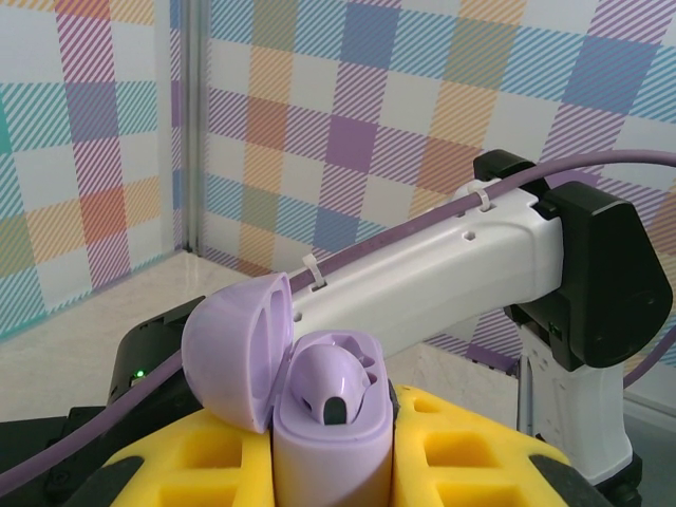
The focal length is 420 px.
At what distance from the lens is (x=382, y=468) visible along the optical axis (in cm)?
6.3

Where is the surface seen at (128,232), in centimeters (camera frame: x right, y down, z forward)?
(-39.4, -4.3, 79.9)

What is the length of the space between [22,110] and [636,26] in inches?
32.46

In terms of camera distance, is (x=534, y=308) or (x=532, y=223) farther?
(x=534, y=308)

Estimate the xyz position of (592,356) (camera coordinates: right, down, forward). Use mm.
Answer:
(150, 59, 237)

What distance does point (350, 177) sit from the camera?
77.3 cm

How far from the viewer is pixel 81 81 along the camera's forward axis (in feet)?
2.04

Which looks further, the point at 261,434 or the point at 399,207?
the point at 399,207

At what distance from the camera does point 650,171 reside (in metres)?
0.58

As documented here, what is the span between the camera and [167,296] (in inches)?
29.58

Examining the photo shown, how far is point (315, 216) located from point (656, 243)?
0.56 metres

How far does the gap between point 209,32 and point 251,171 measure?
26.9 cm

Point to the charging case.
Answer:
[329, 449]

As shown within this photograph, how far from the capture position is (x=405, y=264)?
200mm

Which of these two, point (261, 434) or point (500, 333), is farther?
point (500, 333)

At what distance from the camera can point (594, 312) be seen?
217 mm

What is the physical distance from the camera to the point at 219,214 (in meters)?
0.93

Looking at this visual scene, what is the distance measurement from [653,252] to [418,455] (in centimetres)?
21.1
